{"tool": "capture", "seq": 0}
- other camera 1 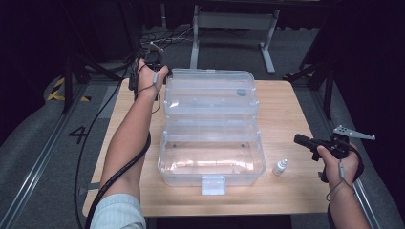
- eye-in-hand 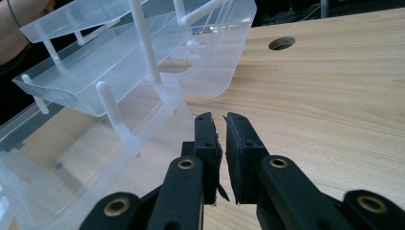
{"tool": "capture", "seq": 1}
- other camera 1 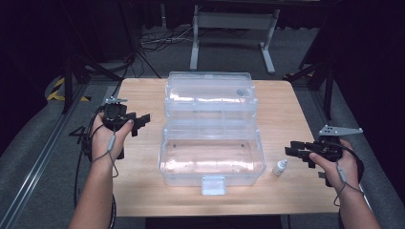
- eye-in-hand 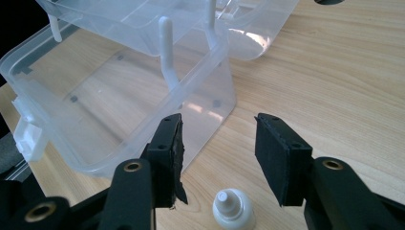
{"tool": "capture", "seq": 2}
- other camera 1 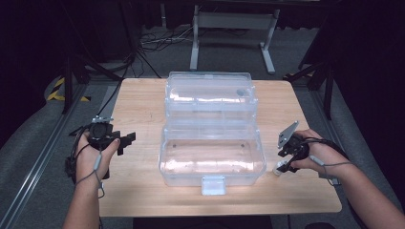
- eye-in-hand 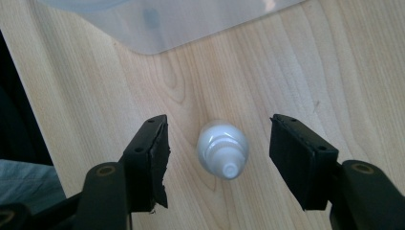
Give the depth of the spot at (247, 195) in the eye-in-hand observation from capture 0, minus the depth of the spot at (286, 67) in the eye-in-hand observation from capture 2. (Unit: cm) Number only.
-8.5
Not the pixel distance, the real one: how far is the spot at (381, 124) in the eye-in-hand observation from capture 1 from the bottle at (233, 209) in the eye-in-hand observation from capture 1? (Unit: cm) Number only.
18.9
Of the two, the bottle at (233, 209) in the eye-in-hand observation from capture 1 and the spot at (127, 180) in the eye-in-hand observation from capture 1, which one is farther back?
bottle at (233, 209) in the eye-in-hand observation from capture 1
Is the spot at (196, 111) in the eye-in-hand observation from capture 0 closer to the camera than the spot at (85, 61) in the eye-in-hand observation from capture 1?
Yes.
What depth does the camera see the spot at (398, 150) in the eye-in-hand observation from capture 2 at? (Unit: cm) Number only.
16.7
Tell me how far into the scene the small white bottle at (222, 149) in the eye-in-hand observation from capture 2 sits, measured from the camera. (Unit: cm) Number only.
9.6
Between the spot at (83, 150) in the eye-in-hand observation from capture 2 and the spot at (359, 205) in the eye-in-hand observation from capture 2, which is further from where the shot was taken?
spot at (83, 150) in the eye-in-hand observation from capture 2
